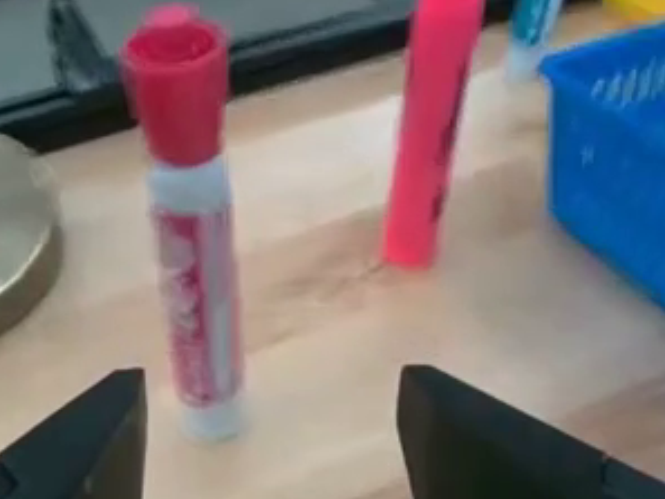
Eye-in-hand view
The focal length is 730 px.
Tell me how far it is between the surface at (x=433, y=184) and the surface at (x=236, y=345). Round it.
About 3 inches apart.
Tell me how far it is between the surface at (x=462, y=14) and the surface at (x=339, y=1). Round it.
About 90 inches apart.
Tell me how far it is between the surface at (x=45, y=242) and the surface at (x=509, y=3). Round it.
About 10 inches apart.
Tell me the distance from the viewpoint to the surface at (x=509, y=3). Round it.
Depth: 15 inches.
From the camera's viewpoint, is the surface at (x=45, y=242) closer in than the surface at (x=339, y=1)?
Yes.
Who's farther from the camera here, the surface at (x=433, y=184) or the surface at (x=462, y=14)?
The surface at (x=433, y=184) lies farther out.
